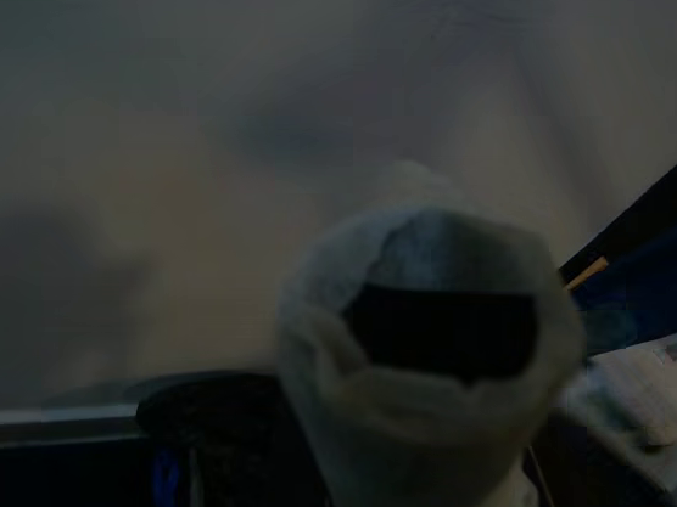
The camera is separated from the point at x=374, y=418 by 6.9 centimeters.
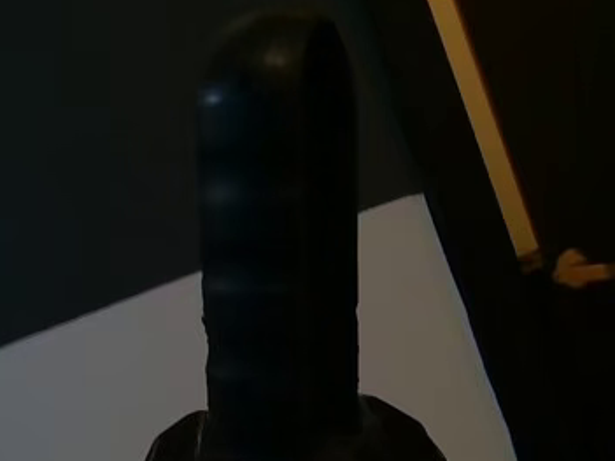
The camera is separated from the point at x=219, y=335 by 6.9 centimeters.
